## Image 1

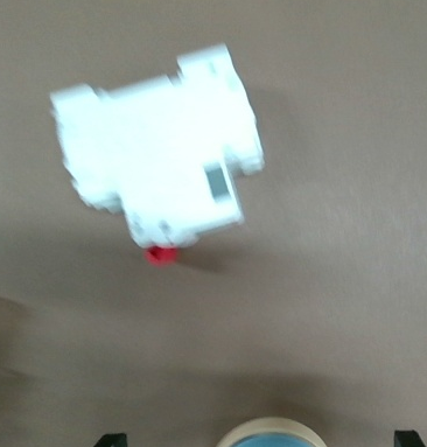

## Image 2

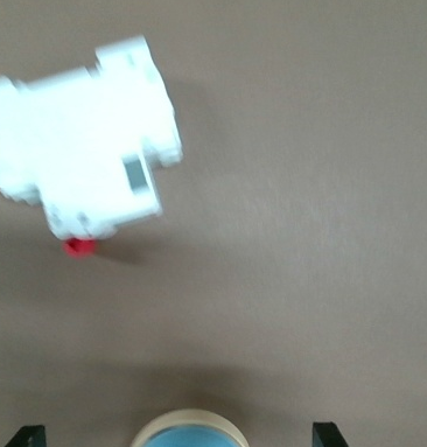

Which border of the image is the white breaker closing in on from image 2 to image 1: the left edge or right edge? Right edge
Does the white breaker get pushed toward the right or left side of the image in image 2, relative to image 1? Left
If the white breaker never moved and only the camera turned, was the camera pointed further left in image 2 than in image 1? No
